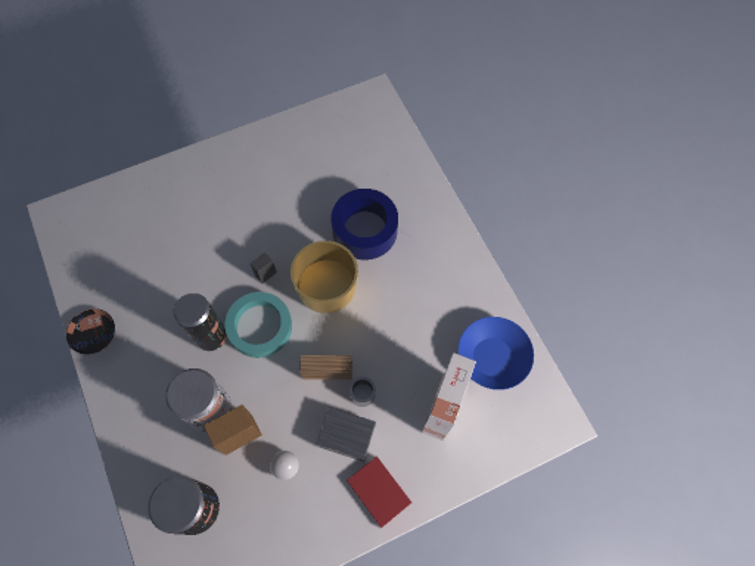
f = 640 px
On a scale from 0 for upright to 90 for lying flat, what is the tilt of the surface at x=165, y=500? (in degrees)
Roughly 90 deg.
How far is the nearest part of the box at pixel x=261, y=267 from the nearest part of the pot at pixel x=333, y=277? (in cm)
Roughly 3.6cm.
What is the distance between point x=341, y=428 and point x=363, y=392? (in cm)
Roughly 7.3cm.
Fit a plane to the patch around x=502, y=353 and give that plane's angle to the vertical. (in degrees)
Roughly 89 deg.
